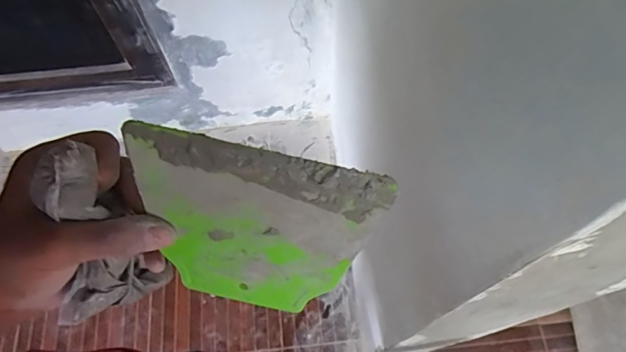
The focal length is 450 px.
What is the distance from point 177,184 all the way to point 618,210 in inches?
8.15

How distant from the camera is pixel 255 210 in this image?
22.8 centimetres

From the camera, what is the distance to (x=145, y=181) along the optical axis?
0.225 m

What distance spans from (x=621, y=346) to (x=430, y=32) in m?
1.012

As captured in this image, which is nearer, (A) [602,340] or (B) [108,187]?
(B) [108,187]

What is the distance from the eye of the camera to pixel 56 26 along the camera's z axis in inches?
45.42

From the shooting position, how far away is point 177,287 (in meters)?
1.342

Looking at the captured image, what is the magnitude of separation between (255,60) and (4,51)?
0.660m

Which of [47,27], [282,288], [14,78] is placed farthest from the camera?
[14,78]

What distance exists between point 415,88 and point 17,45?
1.120 meters

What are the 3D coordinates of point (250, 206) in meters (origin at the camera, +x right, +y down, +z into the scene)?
(-0.031, 0.015, 0.227)

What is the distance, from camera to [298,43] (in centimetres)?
129.5

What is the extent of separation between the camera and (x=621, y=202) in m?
0.200

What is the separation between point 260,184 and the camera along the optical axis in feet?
0.715

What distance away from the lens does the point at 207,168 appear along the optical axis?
21.5 centimetres

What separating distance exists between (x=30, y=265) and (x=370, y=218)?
0.557ft

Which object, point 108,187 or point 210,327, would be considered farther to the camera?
point 210,327

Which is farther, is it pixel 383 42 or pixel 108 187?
pixel 383 42

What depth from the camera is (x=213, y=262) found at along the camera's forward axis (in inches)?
9.96

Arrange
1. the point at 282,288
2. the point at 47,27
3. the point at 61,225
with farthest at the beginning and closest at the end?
the point at 47,27, the point at 282,288, the point at 61,225

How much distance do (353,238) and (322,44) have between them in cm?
115.5

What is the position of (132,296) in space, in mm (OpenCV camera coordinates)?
(-121, 81, 303)

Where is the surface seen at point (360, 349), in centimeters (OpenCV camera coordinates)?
(13.8, 50.2, 131.2)
